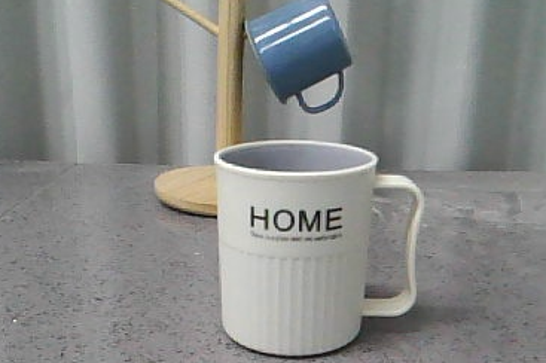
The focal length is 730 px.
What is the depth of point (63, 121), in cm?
79.7
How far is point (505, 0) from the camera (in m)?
0.749
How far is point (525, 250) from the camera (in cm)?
54.3
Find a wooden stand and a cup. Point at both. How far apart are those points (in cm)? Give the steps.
Wooden stand: pixel (188, 188), depth ≈ 63.6 cm
Cup: pixel (293, 204), depth ≈ 34.4 cm
Offset in the image plane ≈ 8.9 cm
Depth offset = 63.6 - 34.4 = 29.2 cm
Straight-line distance = sqrt(offset in the image plane^2 + depth offset^2) = sqrt(8.9^2 + 29.2^2) = 30.5 cm
